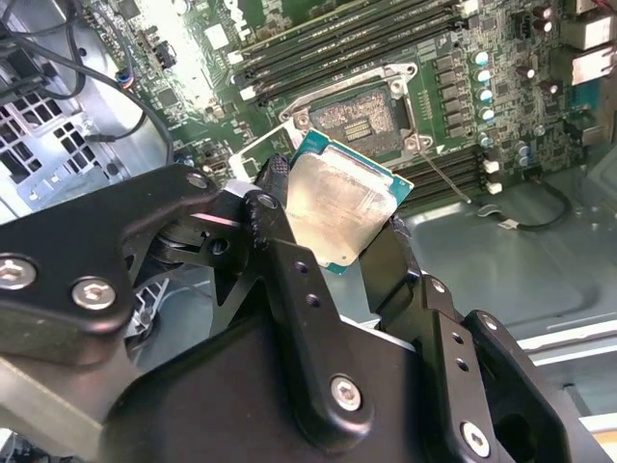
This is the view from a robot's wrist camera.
The Euclidean distance from the cpu at column 338, row 199 to the thin metal lever at column 453, row 185 measures 202 mm.
The 3D distance between point column 615, row 274 and point column 573, row 136 comes to 111 mm.
Along the camera's viewing axis, the cpu at column 338, row 199 is 141 mm out.
Between the thin metal lever at column 453, row 185 and point column 237, row 332, the one that lies farther from the camera is the thin metal lever at column 453, row 185.
